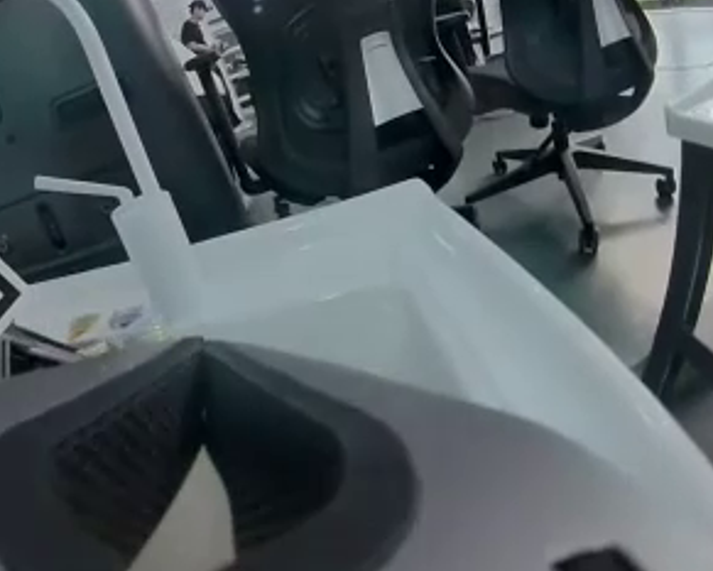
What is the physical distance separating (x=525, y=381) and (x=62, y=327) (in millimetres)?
409

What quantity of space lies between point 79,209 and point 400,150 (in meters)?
0.57

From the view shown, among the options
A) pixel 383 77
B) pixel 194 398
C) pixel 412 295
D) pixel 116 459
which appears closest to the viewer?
pixel 116 459

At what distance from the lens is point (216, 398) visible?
0.333 ft

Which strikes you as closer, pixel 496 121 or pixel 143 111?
pixel 143 111

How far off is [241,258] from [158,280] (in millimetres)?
88

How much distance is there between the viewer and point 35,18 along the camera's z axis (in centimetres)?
28.8

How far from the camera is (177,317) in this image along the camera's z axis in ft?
1.03

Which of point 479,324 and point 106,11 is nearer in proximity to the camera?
point 479,324

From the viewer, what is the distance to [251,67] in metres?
0.57

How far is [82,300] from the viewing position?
353 mm

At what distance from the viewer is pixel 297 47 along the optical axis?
0.57 meters

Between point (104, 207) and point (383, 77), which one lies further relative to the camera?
point (383, 77)

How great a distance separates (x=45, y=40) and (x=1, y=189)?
10.00 inches

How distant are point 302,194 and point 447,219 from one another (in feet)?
1.35

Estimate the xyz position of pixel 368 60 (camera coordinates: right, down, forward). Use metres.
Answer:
(0.043, -0.378, 0.577)

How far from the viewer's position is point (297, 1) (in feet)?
1.66

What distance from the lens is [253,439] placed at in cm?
9.4

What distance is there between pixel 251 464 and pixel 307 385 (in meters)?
0.03

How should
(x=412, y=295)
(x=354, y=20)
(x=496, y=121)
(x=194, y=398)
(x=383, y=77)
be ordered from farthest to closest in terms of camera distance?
(x=496, y=121) > (x=383, y=77) > (x=354, y=20) > (x=412, y=295) > (x=194, y=398)

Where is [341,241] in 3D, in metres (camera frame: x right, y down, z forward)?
(-0.013, -0.040, 0.356)

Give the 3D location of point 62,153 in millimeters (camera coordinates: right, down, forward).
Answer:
(-421, -173, 399)

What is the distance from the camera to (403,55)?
0.60 metres
